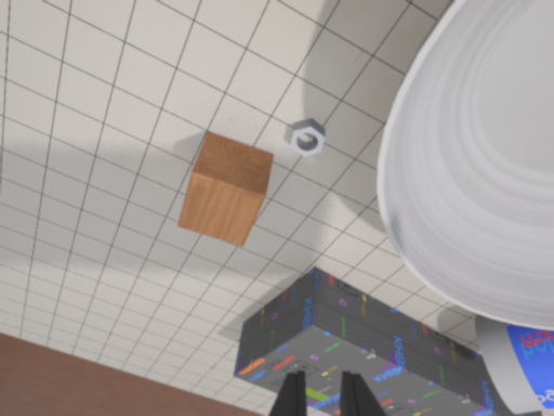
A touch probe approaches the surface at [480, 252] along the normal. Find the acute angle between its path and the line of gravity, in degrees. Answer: 54
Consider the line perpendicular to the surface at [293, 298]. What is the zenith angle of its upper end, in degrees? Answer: 90
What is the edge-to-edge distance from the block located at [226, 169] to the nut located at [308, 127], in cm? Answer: 1
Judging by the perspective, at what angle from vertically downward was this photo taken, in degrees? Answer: 44
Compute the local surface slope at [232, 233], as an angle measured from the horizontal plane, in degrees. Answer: 0
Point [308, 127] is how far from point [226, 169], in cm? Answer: 4
